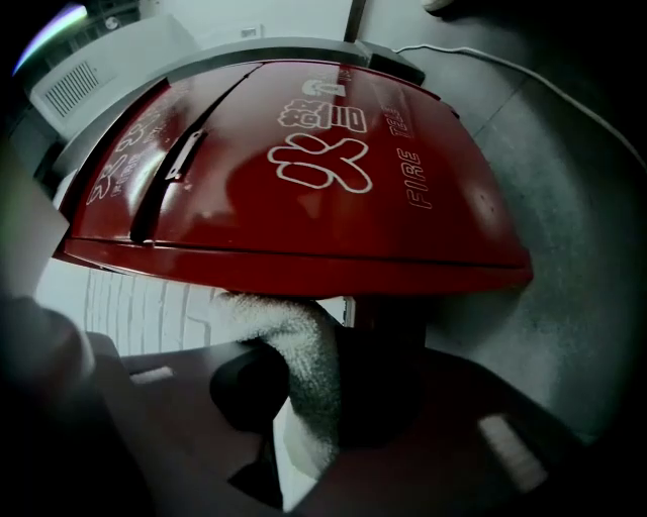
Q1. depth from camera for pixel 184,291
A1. 0.250 meters

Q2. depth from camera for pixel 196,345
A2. 0.227 meters

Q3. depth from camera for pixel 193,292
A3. 0.254 meters

